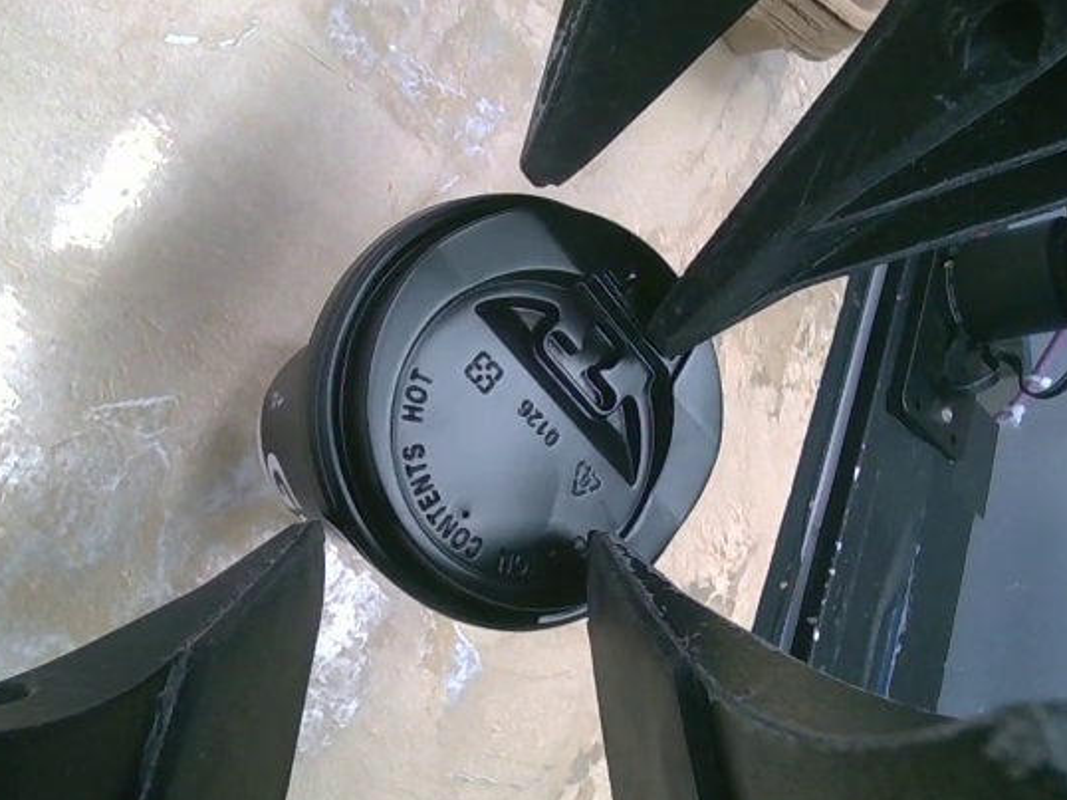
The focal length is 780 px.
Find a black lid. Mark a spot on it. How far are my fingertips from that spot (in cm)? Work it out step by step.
Where the fingertips would meet: at (451, 545), depth ≈ 14.8 cm
Black lid: at (514, 415), depth ≈ 15.0 cm
Forward = object depth - fingertip depth = 15.0 - 14.8 = 0.2 cm
Right of the fingertips ≈ 1.2 cm
Down from the fingertips ≈ -2.5 cm
Straight-line distance = √(forward² + right² + down²) = √(0.2² + 1.2² + (-2.5)²) = 2.8 cm
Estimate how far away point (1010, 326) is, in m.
0.440
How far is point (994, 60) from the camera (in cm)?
8.9
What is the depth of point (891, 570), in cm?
41.5
